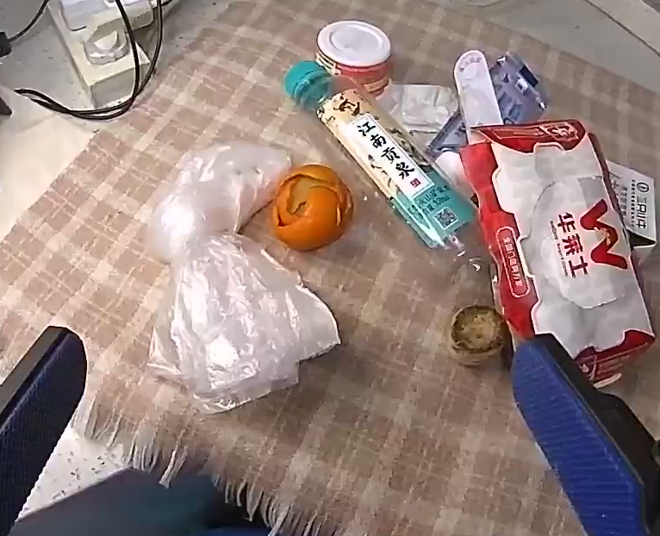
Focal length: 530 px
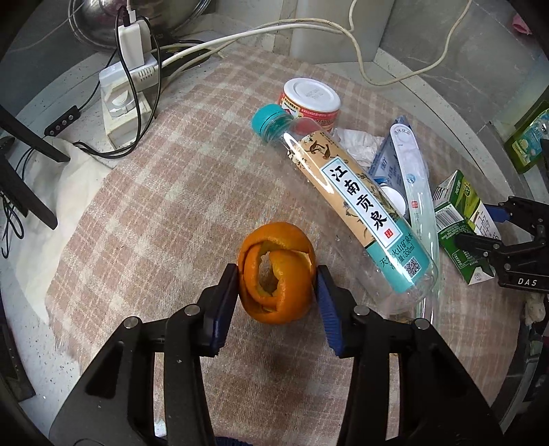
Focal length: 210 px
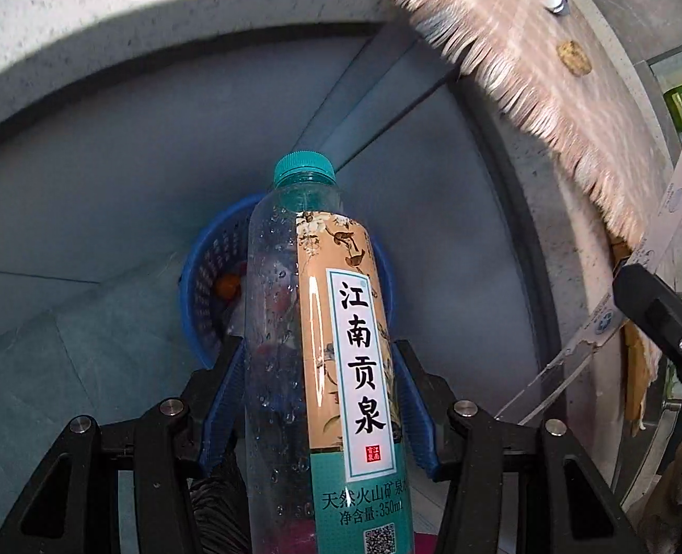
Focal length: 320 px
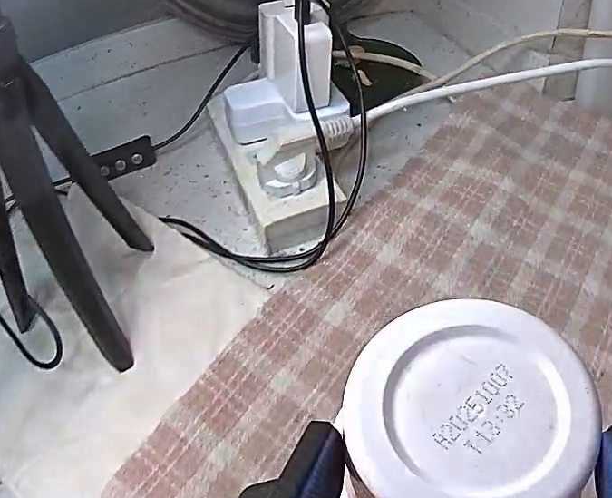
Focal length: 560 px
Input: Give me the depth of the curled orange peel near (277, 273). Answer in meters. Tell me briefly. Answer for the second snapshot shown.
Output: Depth: 0.101 m.
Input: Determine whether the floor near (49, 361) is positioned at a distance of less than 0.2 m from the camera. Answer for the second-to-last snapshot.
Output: no
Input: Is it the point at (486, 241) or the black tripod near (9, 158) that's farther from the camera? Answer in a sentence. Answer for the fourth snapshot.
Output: The point at (486, 241) is further.
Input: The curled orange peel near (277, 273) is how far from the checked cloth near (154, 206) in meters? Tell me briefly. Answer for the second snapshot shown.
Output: Estimated: 0.112 m.
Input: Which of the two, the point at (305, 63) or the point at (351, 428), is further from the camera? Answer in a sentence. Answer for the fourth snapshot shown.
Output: The point at (305, 63) is the farther one.
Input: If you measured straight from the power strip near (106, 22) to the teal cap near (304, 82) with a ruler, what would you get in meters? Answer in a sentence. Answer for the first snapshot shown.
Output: My estimate is 0.160 m.
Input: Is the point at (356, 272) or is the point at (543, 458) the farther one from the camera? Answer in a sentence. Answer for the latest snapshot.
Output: The point at (356, 272) is the farther one.
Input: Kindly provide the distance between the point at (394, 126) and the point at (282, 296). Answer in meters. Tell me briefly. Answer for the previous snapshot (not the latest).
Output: Roughly 0.257 m.
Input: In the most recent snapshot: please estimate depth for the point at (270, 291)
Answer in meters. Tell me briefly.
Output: Somewhere near 0.311 m.
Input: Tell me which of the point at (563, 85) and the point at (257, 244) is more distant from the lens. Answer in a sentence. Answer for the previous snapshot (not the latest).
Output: The point at (563, 85) lies farther out.
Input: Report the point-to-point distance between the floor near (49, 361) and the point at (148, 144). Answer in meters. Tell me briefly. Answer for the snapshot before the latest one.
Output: Around 0.848 m, point to point.
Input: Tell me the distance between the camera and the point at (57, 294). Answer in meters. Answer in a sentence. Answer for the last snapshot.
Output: It's about 0.328 m away.
